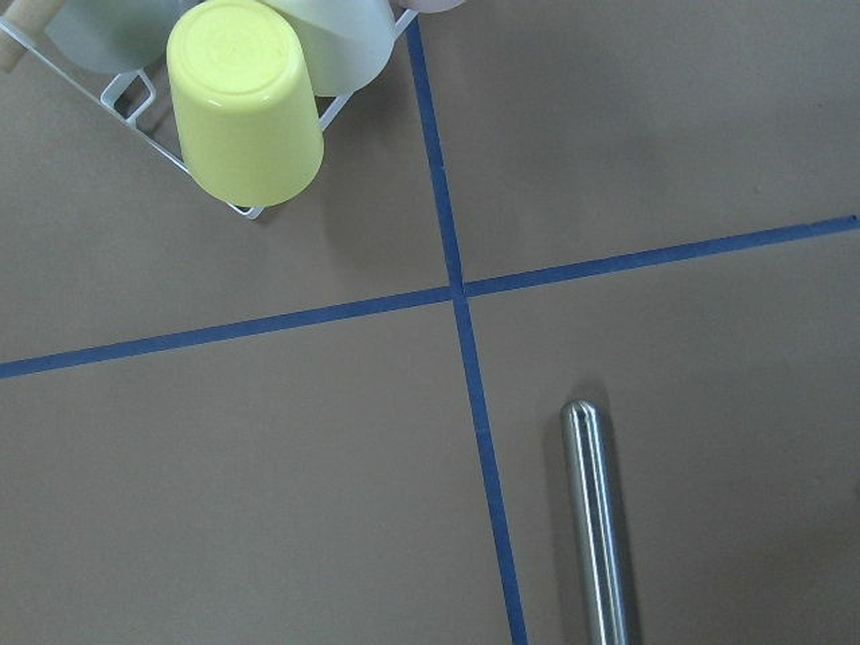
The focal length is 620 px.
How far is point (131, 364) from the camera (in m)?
0.418
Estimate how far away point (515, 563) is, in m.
0.401
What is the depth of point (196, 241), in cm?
42.1
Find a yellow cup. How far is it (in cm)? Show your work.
Pixel: (239, 83)
Opposite edges: (176, 116), (311, 87)
Span in pixels = √((311 - 176)² + (116 - 87)²) = 138 px
True span ≈ 6.3 cm
Distance = focal length · true span / span in pixels = 620 · 6.3 / 138 = 28.3 cm
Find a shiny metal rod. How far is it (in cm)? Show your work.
Pixel: (610, 617)
Opposite edges: (577, 526), (617, 520)
Span in pixels = √((617 - 577)² + (526 - 520)²) = 40 px
True span ≈ 2.5 cm
Distance = focal length · true span / span in pixels = 620 · 2.5 / 40 = 38.8 cm
